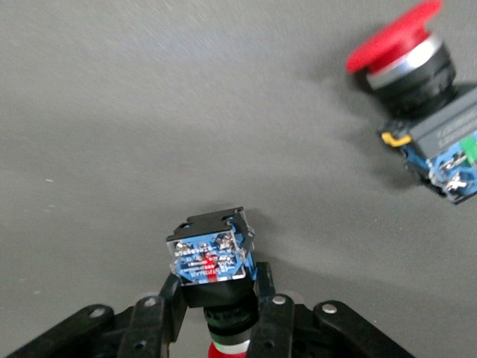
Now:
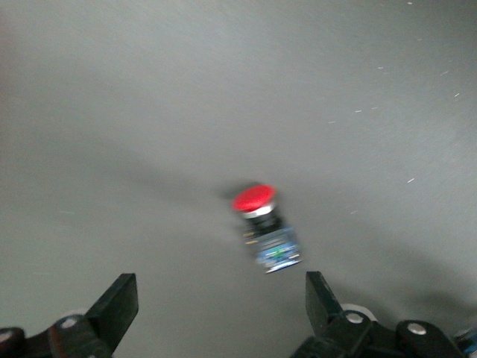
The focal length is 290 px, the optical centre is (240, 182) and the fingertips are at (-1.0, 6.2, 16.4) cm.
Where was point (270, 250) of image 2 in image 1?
[454, 149]
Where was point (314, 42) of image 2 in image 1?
out of view
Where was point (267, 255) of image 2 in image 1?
[448, 160]
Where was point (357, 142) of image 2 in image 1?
out of view
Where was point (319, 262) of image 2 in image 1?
out of view
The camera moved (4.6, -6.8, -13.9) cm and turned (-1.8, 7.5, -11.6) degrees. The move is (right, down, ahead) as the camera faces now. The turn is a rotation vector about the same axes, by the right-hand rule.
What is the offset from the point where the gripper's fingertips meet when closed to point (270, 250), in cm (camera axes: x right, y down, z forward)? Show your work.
In image 1: (454, 149)
Lens distortion: small
With the camera's turn undone = (454, 149) rotated by (1.8, -7.5, 11.6) degrees = (404, 180)
Shift in x = 404 - 270 = 134 px
Pixels from centre = 404 - 240 = 164 px
Depth = (focal length * move right - pixels from centre * move ahead) / shift = (290 * 4.6 - 164 * (-13.9)) / 134 = (1334 - (-2279.6)) / 134 = 3613.6 / 134 = 27.0 cm
Right of the camera = (x - centre x) * depth / focal length = (270 - 240) * 27.0 / 290 = 2.8 cm
Down from the camera = (y - centre y) * depth / focal length = (250 - 182) * 27.0 / 290 = 6.3 cm
Offset = (right, down, depth) - fingertips = (2.8, 6.3, 27.0) - (-1.0, 6.2, 16.4) = (3.8, 0.1, 10.6) cm
Between the fingers? no
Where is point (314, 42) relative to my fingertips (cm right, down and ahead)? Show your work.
In image 1: out of view, so can't triangulate
Depth ≈ 24.8 cm
Right of the camera = (x - centre x) * depth / focal length = (314 - 240) * 24.8 / 290 = 6.3 cm
Down from the camera = (y - centre y) * depth / focal length = (42 - 182) * 24.8 / 290 = -12.0 cm
Offset = (right, down, depth) - fingertips = (6.3, -12.0, 24.8) - (-1.0, 6.2, 16.4) = (7.3, -18.2, 8.4) cm
Between the fingers? no
